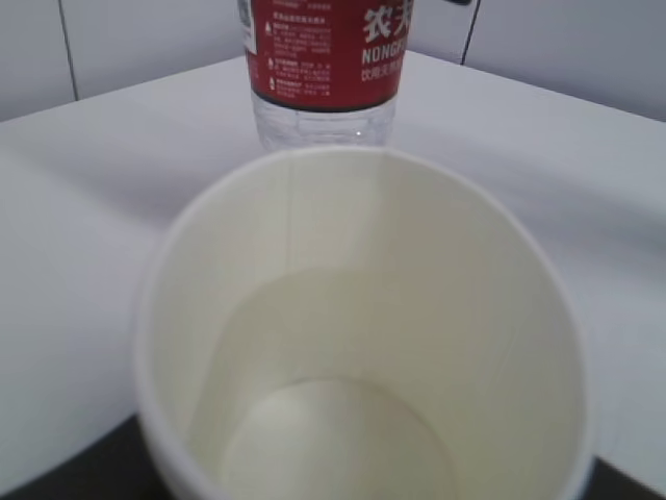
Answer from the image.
What is the distance between the camera and the surface at (x=461, y=313)? Answer in mm. Number only. 112
Can you tell me which is farther away, the surface at (x=617, y=97) or the surface at (x=174, y=67)? surface at (x=617, y=97)
Estimate the real-world distance between the surface at (x=334, y=394) and the surface at (x=33, y=311). Answer in mm. Number only. 140
Less than 240 mm from the camera: is that where the surface at (x=334, y=394) is? (yes/no) Yes.
which of the surface at (x=33, y=311) and the surface at (x=236, y=46) does the camera see from farther away surface at (x=236, y=46)
What depth would a depth sensor at the camera report for the surface at (x=98, y=374)? Answer in mm. Number only. 193
I need the actual distance from the surface at (x=236, y=46) to the surface at (x=461, y=313), not the on-screen one. Answer in mm. Number only. 481
